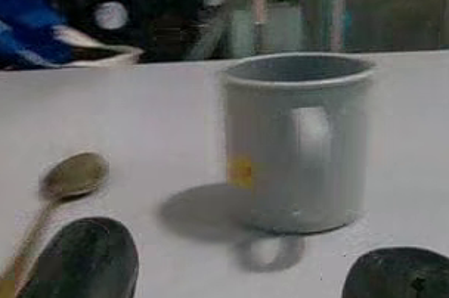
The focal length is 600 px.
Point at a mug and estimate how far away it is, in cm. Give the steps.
Pixel: (297, 136)
Edges: (225, 143), (367, 143)
Size in pixels = 367 - 225 = 142 px
True size ≈ 7.2 cm
Distance = focal length × true size / size in pixels = 600 × 7.2 / 142 = 30.4 cm
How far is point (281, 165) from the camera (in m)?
0.29
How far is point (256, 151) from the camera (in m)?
0.29
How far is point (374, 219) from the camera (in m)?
0.31
